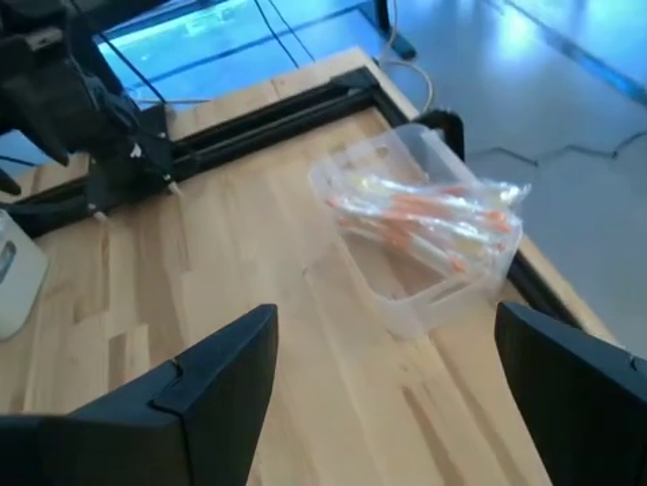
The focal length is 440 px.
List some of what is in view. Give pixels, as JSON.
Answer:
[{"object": "clear bin", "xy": [419, 223]}]

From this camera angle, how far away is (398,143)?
48.1cm

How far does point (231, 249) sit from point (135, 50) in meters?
3.154

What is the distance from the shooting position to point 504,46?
2177 mm

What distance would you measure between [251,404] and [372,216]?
1.099 feet

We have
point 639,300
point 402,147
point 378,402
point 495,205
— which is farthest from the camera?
point 639,300

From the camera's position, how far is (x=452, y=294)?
36.3cm

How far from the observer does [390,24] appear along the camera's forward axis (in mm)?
2486

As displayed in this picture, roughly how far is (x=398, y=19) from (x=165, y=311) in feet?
8.624

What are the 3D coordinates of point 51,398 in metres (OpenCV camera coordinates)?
(-0.274, 0.157, 0.457)

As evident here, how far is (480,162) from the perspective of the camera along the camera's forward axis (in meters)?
1.713

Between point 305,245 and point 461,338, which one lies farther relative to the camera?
point 305,245

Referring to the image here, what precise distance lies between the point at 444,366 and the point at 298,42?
266.8 cm

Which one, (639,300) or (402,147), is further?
(639,300)

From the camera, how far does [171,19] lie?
3323 millimetres

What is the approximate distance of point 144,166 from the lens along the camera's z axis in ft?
1.997

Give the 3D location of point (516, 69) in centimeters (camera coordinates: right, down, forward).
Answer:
(93.3, -83.5, 203.3)

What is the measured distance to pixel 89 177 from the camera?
2.106ft
